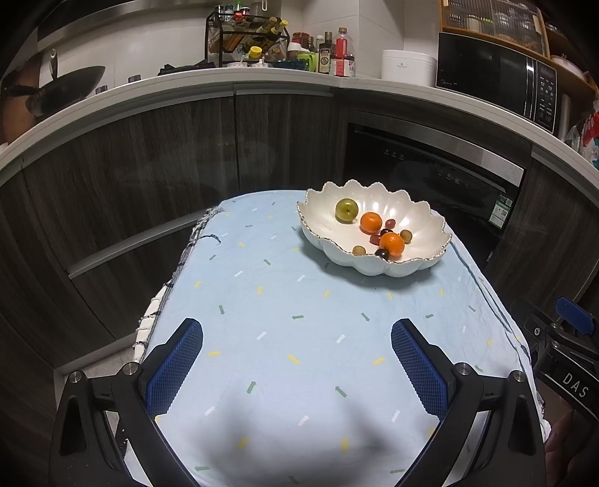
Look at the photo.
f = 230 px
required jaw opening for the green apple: 0.047 meters
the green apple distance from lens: 0.452 meters
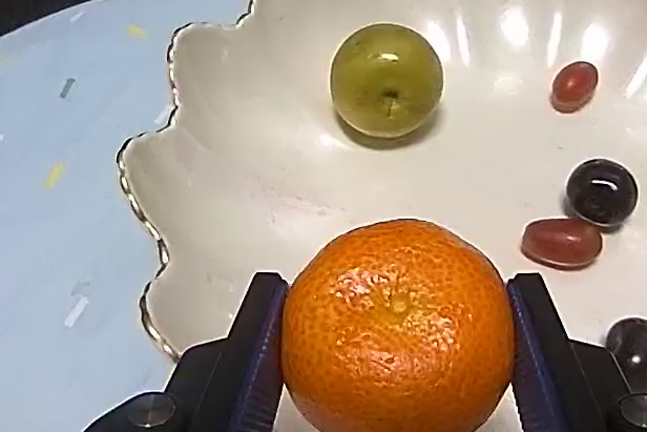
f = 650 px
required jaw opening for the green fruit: 0.047 meters
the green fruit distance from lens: 0.262 meters
